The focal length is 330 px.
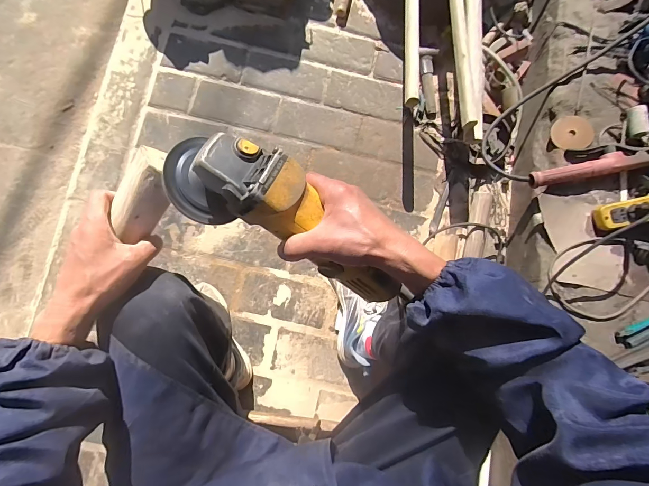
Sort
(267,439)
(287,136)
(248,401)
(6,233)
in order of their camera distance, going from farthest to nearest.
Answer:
1. (6,233)
2. (287,136)
3. (248,401)
4. (267,439)

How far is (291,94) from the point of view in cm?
97.5

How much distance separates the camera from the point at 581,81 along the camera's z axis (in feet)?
2.802

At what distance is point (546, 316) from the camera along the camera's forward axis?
273 mm

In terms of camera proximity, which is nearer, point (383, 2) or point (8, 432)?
point (8, 432)

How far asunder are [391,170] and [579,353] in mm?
742

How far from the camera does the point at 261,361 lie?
843mm

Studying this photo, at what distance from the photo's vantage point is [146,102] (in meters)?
0.953

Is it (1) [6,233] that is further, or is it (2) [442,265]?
(1) [6,233]

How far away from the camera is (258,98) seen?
94.9 cm

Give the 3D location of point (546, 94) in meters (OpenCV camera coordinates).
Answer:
(0.595, -0.397, 0.882)

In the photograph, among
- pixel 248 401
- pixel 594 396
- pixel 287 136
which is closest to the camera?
pixel 594 396

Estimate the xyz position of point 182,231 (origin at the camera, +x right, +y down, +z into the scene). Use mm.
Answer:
(-384, -30, 889)

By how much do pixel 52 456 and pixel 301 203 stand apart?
311 millimetres

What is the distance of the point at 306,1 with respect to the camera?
40.69 inches

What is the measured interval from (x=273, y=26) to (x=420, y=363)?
106.2 cm

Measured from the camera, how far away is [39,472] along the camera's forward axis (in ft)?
0.901

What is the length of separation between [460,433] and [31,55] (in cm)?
167.4

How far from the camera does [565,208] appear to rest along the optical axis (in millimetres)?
781

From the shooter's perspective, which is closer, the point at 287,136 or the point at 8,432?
the point at 8,432

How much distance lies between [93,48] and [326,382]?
1397mm

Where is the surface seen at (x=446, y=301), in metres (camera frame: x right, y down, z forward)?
(0.106, 0.052, 0.287)

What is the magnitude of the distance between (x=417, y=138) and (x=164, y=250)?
2.554 ft
